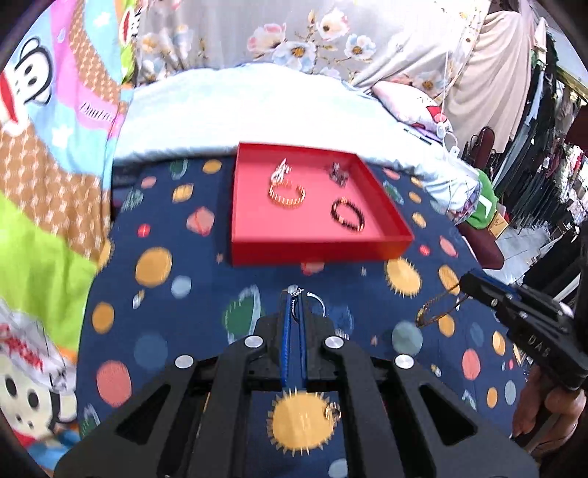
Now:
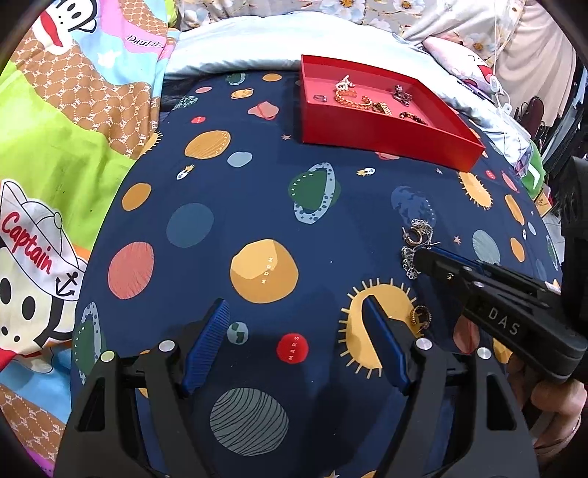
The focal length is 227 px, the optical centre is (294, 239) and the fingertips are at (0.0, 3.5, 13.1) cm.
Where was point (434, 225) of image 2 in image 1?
[351, 333]
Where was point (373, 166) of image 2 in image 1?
[296, 282]
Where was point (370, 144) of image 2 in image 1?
[295, 260]
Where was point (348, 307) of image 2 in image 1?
[273, 410]
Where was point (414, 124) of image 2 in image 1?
[337, 239]
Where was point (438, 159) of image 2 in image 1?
[364, 257]
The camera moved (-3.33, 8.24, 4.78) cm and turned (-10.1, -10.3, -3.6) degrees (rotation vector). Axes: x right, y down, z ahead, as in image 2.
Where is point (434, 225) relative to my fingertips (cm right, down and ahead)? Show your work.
In image 1: (351, 333)
Lens distortion: too large to triangulate
Estimated depth: about 18.8 cm
Right of the camera: about 13.5 cm
Down from the camera: about -1.4 cm
Offset = (right, down, depth) - fingertips = (13.5, -1.4, 18.8) - (0.0, 3.5, 13.1) = (13.5, -4.9, 5.7) cm
Between the fingers? no
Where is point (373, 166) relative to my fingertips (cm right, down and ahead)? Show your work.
In image 1: (296, 282)
Lens distortion: too large to triangulate
Estimated depth: about 21.7 cm
Right of the camera: about 8.2 cm
Down from the camera: about -7.6 cm
Offset = (right, down, depth) - fingertips = (8.2, -7.6, 21.7) - (0.0, 3.5, 13.1) = (8.2, -11.1, 8.6) cm
Between the fingers? no
